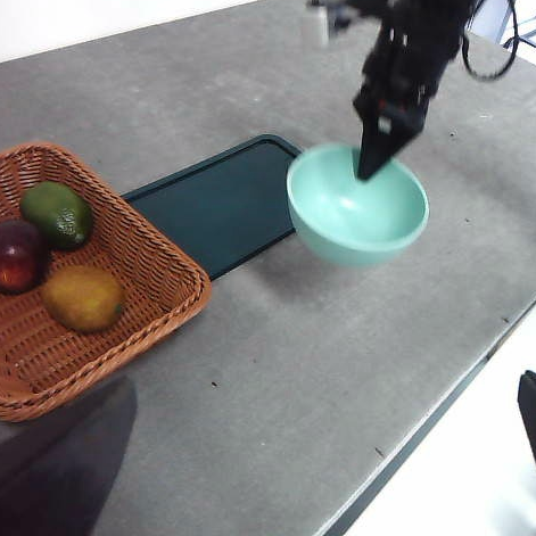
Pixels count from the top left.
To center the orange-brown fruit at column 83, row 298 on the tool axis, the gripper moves 211 millimeters left and 113 millimeters down.
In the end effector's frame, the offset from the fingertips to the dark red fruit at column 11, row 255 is 281 millimeters left, 83 millimeters down and 327 millimeters forward.
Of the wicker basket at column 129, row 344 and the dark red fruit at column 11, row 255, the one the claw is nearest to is the wicker basket.
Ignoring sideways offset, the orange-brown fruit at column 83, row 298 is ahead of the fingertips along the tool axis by 301 millimeters.
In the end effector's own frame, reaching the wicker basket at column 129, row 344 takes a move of 161 millimeters left, 134 millimeters down and 260 millimeters forward.
